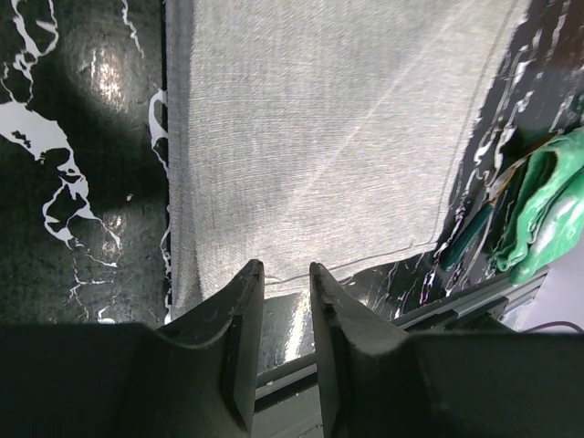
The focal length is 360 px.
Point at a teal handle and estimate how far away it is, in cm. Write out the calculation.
Location: (451, 257)
Opposite edges: (442, 268), (492, 206)
Size in the image = sqrt((492 - 442)^2 + (268 - 206)^2) = 80 px
Actual size ≈ 8.4 cm
Distance = focal length * actual size / size in the image = 360 * 8.4 / 80 = 37.8 cm
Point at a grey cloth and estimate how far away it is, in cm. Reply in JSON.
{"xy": [321, 116], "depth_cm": 19.2}
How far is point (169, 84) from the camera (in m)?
0.145
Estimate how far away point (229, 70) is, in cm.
15.2
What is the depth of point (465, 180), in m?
0.338
